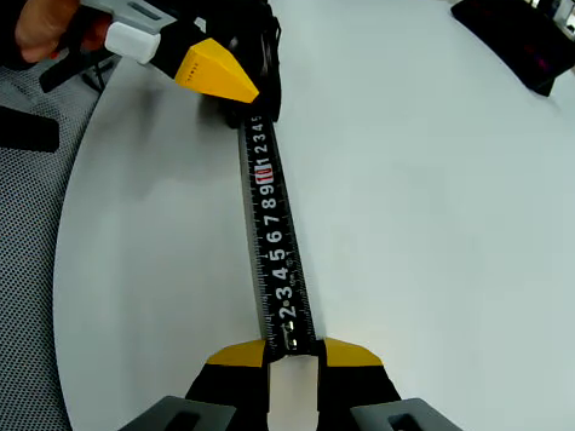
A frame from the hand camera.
What's the depth of the tape measure seen at (280, 280) in this frame (centimetres)? No need to be exact.
12cm.
Test: the tape measure seen at (280, 280) width greater than 5cm?
Nope.
